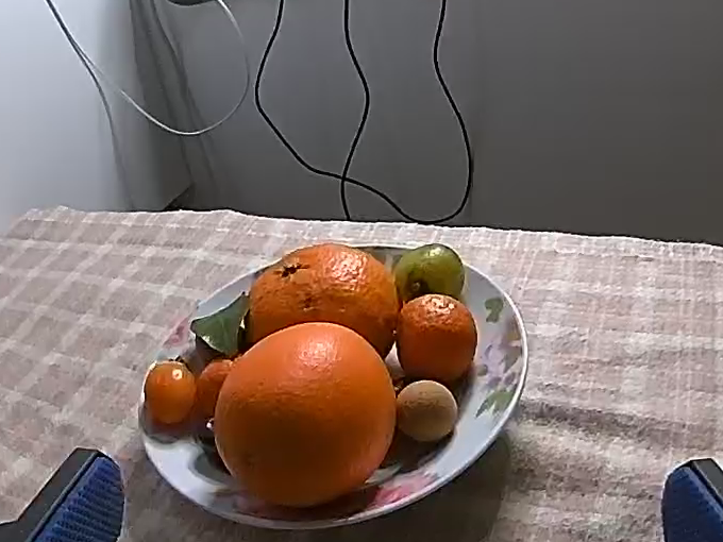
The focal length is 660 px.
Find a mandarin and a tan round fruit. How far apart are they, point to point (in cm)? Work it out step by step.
Mandarin: at (438, 335), depth ≈ 27.5 cm
Tan round fruit: at (423, 409), depth ≈ 25.2 cm
Difference across the image ≈ 2.8 cm
Depth difference = 27.5 − 25.2 = 2.3 cm
Total distance = √(difference across the image² + depth difference²) = √(2.8² + 2.3²) = 3.6 cm
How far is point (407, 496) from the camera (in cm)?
22.1
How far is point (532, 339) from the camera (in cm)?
32.6
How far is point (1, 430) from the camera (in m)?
0.325
